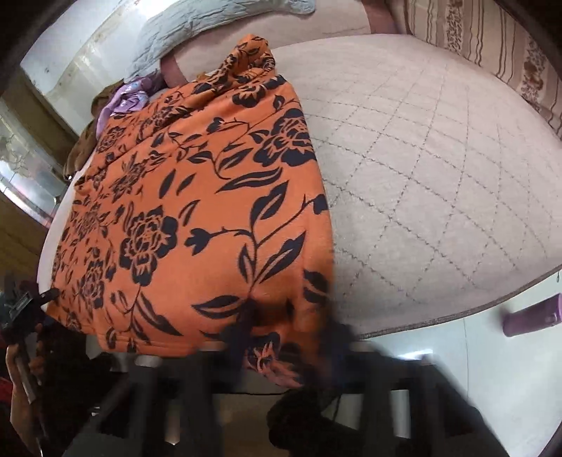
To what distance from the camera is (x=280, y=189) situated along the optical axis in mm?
126

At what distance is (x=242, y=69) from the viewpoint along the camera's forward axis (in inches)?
9.04

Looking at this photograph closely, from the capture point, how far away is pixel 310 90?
0.209m

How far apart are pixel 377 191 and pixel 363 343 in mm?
88

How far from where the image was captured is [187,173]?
0.168 metres

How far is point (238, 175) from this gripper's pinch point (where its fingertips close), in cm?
9.4

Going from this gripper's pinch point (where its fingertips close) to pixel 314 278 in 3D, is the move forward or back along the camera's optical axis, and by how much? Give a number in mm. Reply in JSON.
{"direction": "back", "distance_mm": 29}

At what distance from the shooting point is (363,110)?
161mm

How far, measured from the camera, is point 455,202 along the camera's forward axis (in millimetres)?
100

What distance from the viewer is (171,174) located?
0.176 m

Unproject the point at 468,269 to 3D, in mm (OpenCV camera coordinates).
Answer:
(98, 12, 84)

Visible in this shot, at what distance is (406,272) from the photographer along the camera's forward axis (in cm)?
9.5

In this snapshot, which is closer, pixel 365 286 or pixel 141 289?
pixel 365 286

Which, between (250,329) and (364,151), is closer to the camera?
(250,329)

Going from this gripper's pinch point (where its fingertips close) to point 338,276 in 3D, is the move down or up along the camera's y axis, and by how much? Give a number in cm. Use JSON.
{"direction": "up", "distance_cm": 2.2}

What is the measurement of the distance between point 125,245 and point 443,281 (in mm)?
235

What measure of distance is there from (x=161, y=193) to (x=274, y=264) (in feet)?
0.441

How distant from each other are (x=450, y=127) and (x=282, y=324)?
0.206m

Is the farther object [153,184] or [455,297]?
[153,184]

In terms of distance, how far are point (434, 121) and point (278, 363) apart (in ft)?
0.717

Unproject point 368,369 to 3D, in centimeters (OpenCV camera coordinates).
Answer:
(2.9, 4.2, 6.2)

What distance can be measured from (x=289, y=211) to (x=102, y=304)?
177mm

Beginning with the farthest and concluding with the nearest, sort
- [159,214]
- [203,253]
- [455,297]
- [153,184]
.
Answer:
[153,184]
[159,214]
[203,253]
[455,297]

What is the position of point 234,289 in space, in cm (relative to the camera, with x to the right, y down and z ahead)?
(-2.6, 2.2, 11.1)

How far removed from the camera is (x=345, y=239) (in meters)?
0.113

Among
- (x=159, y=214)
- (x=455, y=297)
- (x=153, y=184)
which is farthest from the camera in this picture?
(x=153, y=184)

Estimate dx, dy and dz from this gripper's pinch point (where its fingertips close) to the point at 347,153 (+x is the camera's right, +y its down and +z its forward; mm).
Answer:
(44, -103, 11)
